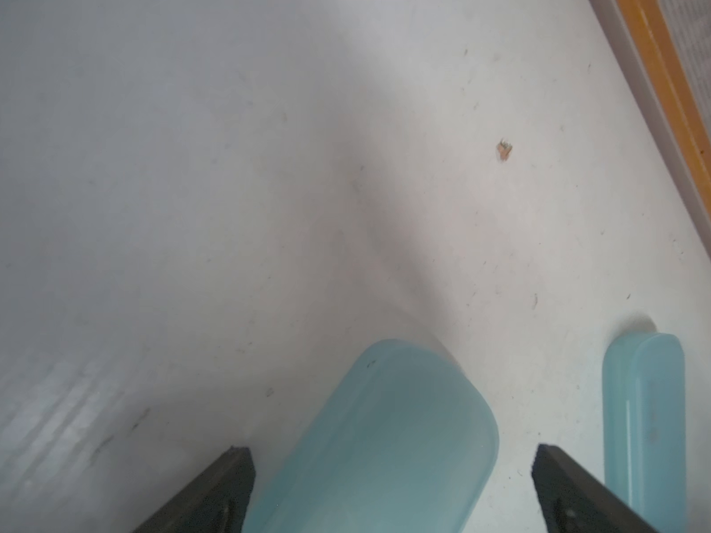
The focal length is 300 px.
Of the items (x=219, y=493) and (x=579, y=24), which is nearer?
(x=219, y=493)

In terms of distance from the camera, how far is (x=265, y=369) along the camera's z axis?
0.329ft

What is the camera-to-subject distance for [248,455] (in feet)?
0.31

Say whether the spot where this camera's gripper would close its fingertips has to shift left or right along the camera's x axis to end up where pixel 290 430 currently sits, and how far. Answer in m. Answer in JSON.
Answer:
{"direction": "left", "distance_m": 0.029}

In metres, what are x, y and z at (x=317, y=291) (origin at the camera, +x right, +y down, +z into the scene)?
(-0.013, 0.009, 0.109)

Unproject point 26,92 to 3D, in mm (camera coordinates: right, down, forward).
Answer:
(-81, -40, 83)

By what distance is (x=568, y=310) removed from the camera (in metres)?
0.17

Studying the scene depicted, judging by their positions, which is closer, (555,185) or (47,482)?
(47,482)

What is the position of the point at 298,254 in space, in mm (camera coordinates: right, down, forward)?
(-19, -3, 107)

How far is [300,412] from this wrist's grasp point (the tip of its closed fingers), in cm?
3.0

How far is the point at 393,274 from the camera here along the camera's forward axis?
12.2cm

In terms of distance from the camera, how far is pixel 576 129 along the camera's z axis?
174 mm

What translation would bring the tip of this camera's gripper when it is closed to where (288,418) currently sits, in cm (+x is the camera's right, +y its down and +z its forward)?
(-3.0, -0.6, 1.0)

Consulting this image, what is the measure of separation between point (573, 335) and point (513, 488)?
3.52 inches

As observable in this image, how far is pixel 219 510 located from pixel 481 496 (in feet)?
0.40

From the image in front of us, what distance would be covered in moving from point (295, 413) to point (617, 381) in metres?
0.20

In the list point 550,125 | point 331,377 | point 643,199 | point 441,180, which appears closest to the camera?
point 331,377

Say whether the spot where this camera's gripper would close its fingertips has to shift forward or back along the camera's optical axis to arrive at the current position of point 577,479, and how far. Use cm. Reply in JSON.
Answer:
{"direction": "back", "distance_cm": 2.6}

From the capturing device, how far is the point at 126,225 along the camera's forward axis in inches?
3.51

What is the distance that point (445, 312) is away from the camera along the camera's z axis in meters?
0.13

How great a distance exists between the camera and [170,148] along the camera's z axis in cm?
9.4

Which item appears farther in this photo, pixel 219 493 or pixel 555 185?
pixel 555 185

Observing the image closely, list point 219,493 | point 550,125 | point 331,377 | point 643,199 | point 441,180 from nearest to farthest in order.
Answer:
1. point 219,493
2. point 331,377
3. point 441,180
4. point 550,125
5. point 643,199

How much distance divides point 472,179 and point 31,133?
0.15 metres

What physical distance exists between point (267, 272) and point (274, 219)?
1.7 cm

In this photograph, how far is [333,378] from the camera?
0.11 metres

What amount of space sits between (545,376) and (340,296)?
13.0 centimetres
